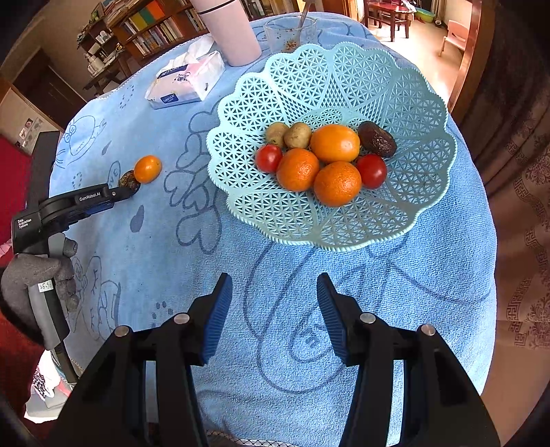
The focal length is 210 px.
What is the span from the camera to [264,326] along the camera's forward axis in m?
0.168

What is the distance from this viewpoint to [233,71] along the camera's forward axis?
279 mm

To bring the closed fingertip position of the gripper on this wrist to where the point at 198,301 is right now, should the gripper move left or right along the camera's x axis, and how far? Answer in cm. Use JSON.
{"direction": "left", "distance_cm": 3.6}

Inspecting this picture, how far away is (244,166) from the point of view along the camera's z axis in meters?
0.197

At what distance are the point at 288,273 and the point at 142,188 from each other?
0.759ft

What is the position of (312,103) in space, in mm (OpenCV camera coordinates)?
(44, -136, 206)

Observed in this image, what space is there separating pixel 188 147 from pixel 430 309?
315mm

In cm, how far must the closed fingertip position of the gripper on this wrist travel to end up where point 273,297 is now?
5.2

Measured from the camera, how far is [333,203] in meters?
0.158

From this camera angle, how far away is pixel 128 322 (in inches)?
7.97

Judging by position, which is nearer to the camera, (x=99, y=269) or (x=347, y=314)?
(x=347, y=314)

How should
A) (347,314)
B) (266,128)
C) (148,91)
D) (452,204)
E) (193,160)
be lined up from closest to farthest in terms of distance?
(347,314)
(452,204)
(266,128)
(193,160)
(148,91)

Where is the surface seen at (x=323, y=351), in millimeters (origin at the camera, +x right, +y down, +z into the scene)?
(42, 104, 149)

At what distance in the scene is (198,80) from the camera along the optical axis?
0.796 ft

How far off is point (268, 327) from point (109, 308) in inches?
9.25

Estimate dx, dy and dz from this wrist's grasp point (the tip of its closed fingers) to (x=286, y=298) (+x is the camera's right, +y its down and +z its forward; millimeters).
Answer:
(11, 25, 42)

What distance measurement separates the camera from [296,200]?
186mm

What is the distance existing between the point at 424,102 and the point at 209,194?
234mm

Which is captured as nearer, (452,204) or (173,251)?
(452,204)

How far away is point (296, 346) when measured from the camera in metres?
0.156

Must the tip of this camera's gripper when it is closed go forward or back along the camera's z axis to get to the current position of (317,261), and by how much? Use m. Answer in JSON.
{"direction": "forward", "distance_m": 0.044}

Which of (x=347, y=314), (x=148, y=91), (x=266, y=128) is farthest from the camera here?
(x=148, y=91)

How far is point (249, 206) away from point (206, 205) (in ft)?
0.233

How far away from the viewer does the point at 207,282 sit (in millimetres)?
194

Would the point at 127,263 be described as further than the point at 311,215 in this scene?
Yes

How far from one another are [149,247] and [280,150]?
0.187 metres

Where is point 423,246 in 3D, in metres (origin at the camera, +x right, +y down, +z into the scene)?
(0.123, 0.017, 0.141)
